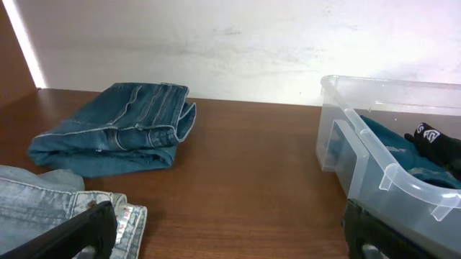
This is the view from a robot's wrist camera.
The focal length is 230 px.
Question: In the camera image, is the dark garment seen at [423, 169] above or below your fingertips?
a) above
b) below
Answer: a) above

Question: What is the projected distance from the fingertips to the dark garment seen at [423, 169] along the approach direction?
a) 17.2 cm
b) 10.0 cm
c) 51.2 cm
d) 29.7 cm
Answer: a) 17.2 cm

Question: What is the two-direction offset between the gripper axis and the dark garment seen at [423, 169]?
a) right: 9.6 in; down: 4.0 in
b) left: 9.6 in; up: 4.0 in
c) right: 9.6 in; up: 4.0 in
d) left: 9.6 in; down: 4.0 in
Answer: a) right: 9.6 in; down: 4.0 in

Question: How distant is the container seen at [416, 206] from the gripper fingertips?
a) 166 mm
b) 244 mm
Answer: a) 166 mm

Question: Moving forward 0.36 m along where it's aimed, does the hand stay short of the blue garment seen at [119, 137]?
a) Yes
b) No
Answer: b) No

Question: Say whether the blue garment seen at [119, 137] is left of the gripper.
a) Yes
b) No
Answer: a) Yes

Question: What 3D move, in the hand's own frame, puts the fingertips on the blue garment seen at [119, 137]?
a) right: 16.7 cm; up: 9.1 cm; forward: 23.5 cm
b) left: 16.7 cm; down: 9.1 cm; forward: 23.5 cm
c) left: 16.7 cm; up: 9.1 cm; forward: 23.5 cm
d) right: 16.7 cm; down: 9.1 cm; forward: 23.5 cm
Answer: b) left: 16.7 cm; down: 9.1 cm; forward: 23.5 cm

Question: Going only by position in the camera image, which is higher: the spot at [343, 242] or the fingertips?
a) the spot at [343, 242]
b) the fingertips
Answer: b) the fingertips

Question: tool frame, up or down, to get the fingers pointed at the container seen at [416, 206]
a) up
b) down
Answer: b) down

